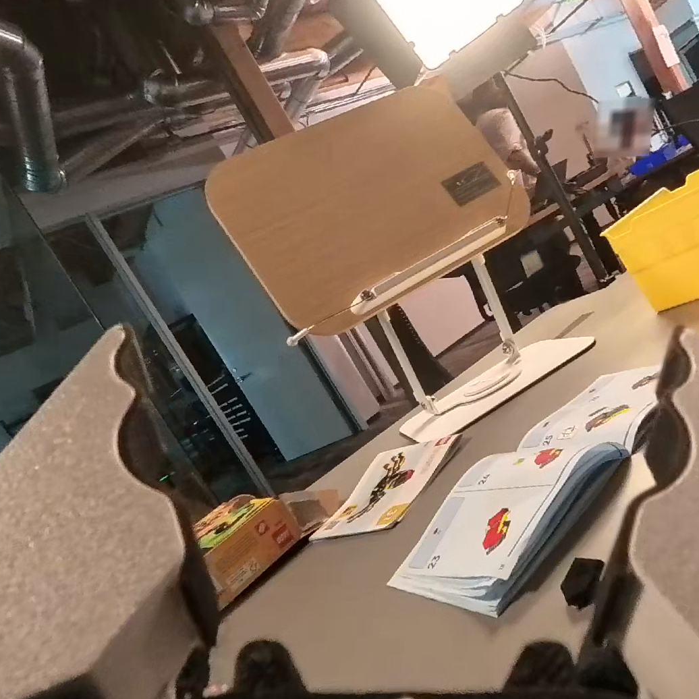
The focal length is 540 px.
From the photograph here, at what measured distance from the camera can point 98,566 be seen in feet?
0.24

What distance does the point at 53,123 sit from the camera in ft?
10.95

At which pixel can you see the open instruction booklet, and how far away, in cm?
[520, 510], 28.7 cm

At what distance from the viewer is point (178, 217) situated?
4786 mm

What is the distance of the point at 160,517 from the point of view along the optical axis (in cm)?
7.9

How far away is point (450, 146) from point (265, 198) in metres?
0.24

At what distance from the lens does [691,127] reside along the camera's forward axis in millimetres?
2032

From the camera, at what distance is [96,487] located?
0.09m

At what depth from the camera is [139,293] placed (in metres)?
4.20

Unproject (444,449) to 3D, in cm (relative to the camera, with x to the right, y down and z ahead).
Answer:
(9.1, 9.1, 48.3)

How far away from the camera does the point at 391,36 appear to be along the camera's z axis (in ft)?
3.20

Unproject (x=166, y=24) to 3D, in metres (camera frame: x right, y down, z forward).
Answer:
(-1.016, -1.876, 3.359)

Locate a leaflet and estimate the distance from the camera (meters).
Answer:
(387, 486), 0.490 meters
